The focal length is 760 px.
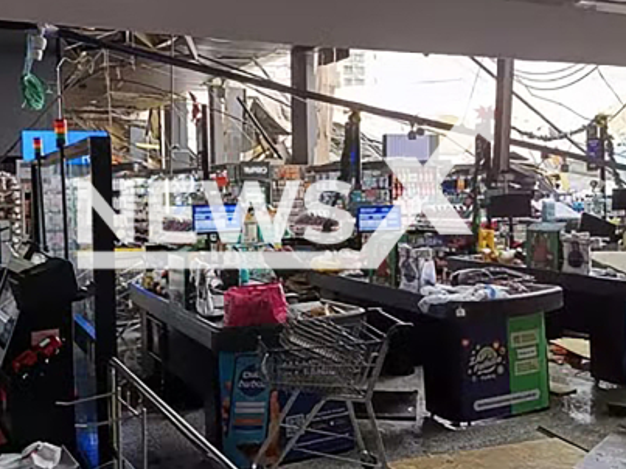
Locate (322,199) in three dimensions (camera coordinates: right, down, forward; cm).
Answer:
(10, -39, 848)

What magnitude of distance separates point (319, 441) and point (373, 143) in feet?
29.2

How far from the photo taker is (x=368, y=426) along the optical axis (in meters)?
5.36

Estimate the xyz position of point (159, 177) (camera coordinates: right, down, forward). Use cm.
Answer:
(-210, -77, 1029)

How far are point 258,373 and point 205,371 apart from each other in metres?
0.54

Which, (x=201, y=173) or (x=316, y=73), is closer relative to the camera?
(x=201, y=173)

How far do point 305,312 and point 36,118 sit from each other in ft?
18.9

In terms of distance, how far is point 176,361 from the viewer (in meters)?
5.63

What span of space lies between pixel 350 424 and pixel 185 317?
1.27m

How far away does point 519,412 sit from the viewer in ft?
18.0

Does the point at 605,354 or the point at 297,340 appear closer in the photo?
the point at 297,340

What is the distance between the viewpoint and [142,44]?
32.5ft

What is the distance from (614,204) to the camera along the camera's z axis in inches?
324

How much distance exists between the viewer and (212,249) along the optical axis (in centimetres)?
575

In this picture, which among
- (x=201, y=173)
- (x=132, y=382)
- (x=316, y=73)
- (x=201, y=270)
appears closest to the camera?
(x=132, y=382)

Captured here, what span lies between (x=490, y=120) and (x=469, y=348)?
4071 millimetres

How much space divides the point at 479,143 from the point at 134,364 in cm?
382

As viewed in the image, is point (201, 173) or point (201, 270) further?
point (201, 173)

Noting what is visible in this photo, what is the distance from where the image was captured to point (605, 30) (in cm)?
261

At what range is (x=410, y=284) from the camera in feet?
18.6

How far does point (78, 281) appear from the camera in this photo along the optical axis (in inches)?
166

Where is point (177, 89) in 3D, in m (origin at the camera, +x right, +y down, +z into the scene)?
(-2.42, -2.59, 13.42)

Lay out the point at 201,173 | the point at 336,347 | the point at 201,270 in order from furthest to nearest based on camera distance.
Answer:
1. the point at 201,173
2. the point at 201,270
3. the point at 336,347
